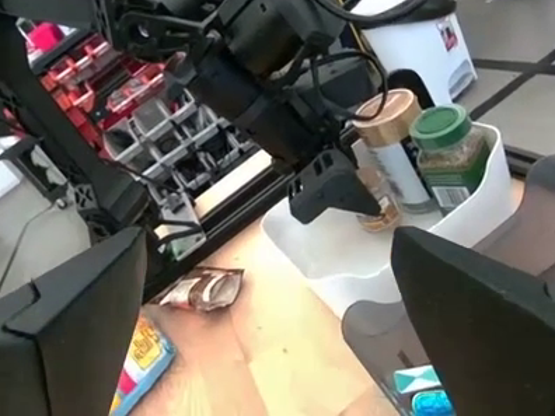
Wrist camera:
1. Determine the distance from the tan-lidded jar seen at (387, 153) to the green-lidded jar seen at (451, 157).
approx. 6.6 cm
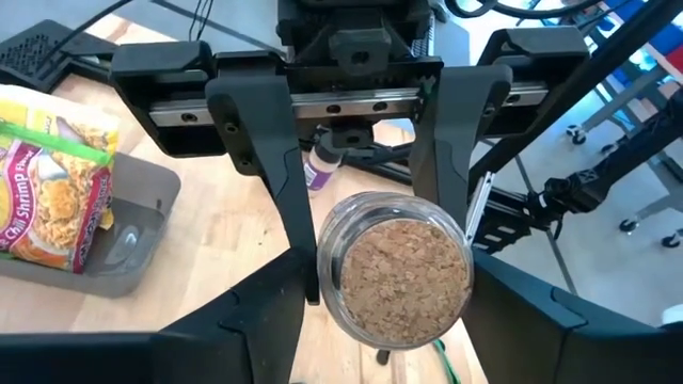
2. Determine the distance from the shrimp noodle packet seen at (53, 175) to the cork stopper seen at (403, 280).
approx. 37.7 cm
